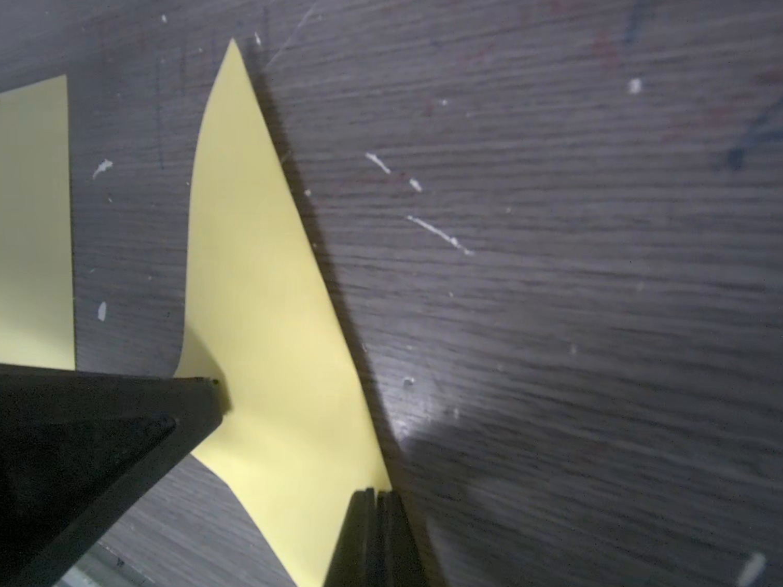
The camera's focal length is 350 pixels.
<question>In a straight line, how far is the yellow paper at x=4, y=135 from the fingertips, in centimetres?</question>
<answer>about 26.6 centimetres</answer>
